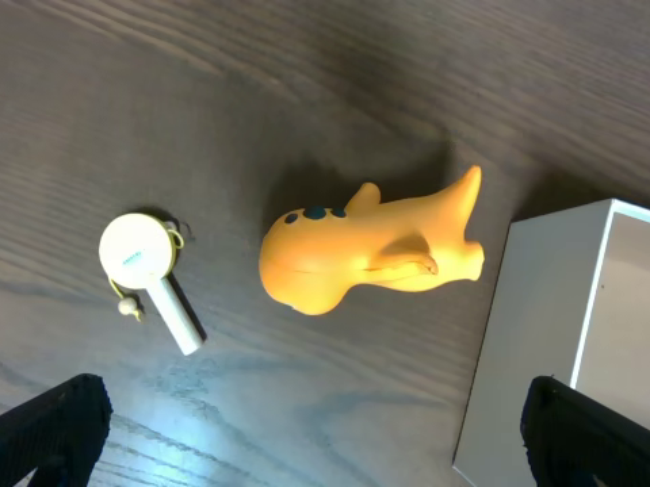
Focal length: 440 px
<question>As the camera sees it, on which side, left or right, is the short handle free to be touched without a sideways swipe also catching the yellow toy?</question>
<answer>Left.</answer>
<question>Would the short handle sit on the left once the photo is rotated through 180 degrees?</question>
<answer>No.</answer>
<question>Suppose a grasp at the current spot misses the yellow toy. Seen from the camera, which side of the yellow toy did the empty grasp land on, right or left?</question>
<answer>Left.</answer>
